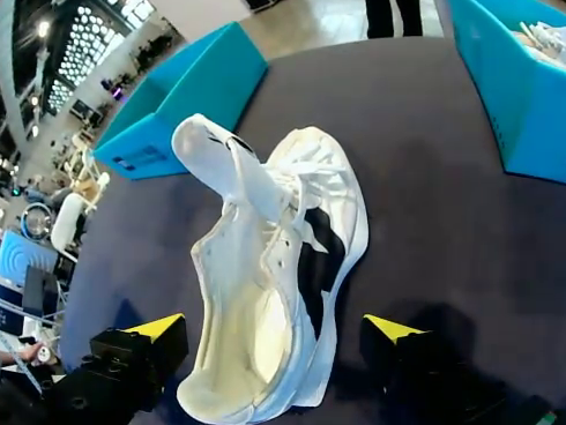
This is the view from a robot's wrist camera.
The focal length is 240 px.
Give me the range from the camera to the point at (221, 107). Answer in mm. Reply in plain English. The distance between the lens and the point at (221, 107) is 381 mm.
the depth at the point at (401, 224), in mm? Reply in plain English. The range from the camera to the point at (401, 224) is 217 mm.
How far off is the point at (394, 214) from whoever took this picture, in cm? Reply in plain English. Along the camera's viewing axis, the point at (394, 214) is 22.5 cm out.
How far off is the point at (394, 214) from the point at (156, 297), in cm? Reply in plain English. The 3D distance between the point at (156, 297) and the point at (394, 214) comes to 34.9 cm.
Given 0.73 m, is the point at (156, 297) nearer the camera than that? yes
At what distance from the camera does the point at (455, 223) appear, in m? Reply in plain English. The camera is separated from the point at (455, 223) by 0.191 m.
